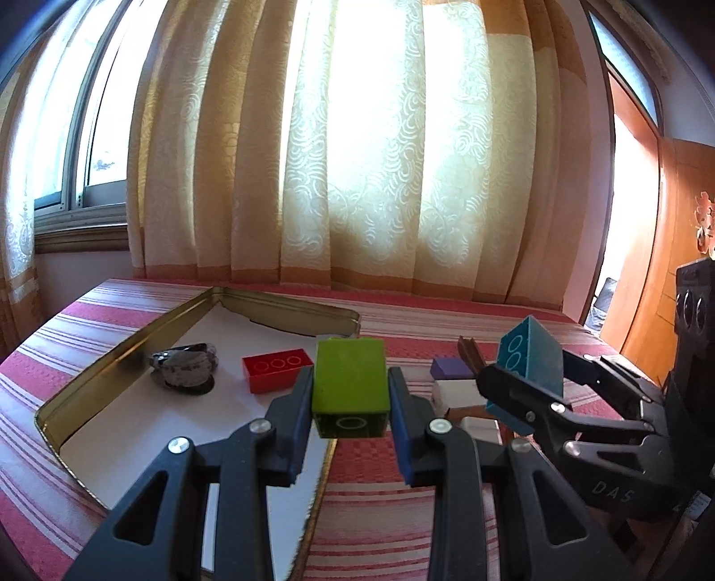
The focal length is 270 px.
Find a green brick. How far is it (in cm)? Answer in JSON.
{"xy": [351, 398], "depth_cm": 10.3}
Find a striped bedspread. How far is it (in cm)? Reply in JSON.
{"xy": [373, 531], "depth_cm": 12.8}
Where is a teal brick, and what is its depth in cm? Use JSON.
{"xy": [530, 351], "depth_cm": 12.7}
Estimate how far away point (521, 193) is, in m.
0.471
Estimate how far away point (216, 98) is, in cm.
31.6
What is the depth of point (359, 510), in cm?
14.3
